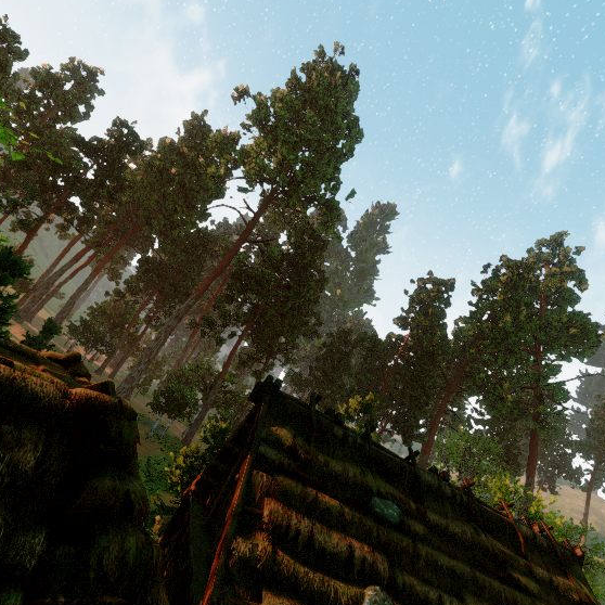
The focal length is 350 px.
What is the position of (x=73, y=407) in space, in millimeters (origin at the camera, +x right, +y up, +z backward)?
(-2813, -1290, -4249)

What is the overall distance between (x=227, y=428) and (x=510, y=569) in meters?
12.6

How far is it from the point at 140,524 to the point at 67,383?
2.15 m

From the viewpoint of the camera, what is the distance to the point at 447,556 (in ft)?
27.2

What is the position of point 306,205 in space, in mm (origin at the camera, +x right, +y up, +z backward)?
(521, 12283, -44707)

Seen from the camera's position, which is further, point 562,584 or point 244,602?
point 562,584

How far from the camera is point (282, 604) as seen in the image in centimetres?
550

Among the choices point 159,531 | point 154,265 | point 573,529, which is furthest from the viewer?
point 154,265

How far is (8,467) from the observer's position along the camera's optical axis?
3374mm

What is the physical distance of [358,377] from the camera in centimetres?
4893

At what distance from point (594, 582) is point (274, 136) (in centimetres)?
7702

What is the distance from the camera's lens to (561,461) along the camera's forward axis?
66.0 meters

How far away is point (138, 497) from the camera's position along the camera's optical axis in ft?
14.2

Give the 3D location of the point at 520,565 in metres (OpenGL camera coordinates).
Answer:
(6.25, -7.52, -9.53)

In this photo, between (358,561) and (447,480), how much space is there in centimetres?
486

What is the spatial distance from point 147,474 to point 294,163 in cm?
3239

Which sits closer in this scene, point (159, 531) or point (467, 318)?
point (159, 531)

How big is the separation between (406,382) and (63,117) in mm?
55520

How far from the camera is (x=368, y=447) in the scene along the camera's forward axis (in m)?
9.70

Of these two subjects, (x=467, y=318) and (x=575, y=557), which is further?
(x=467, y=318)

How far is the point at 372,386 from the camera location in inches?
2135

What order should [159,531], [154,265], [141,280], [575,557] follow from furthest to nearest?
[141,280], [154,265], [159,531], [575,557]

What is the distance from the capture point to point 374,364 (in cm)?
5544
